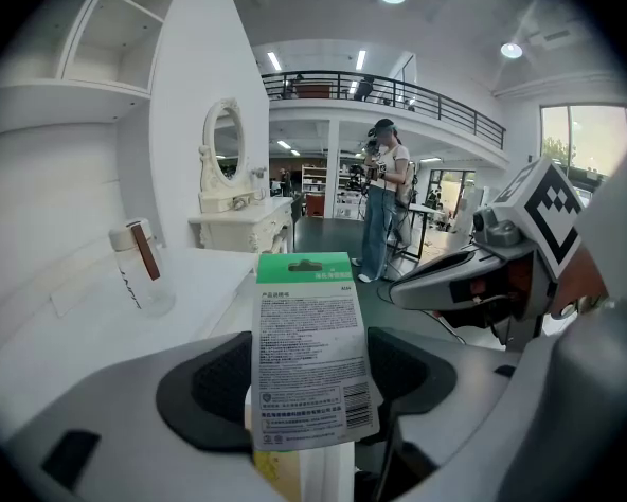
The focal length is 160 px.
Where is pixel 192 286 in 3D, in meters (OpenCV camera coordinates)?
(-0.256, 0.074, 0.283)

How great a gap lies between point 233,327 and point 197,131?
1.095m

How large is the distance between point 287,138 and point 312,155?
97.2cm

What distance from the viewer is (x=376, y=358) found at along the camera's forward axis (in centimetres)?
8.4

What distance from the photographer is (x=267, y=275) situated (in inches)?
4.31

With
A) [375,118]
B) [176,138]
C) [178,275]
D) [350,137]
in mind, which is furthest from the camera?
[350,137]

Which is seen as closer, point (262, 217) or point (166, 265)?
point (166, 265)

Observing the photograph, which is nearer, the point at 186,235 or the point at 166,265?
the point at 166,265

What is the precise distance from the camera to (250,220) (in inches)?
31.07

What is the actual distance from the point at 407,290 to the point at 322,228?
322.7 cm

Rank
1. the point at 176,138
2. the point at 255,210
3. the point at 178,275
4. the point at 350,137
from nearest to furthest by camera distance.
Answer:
the point at 178,275 < the point at 176,138 < the point at 255,210 < the point at 350,137

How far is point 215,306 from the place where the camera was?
9.74 inches

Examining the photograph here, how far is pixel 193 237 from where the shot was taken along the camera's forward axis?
83.4cm

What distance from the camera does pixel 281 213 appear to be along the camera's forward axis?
51.60 inches

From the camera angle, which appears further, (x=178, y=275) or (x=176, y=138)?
(x=176, y=138)

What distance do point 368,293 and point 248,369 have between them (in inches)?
61.65

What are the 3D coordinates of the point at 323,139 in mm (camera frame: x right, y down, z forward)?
(323, -3339, 4261)

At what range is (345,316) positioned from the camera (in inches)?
4.09

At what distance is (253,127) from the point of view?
4.477 feet

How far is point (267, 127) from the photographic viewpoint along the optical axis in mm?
1721

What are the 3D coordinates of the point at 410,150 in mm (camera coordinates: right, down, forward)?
(3142, -3245, 4314)

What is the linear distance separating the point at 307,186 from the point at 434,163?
4.375m

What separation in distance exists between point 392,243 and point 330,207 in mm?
1906
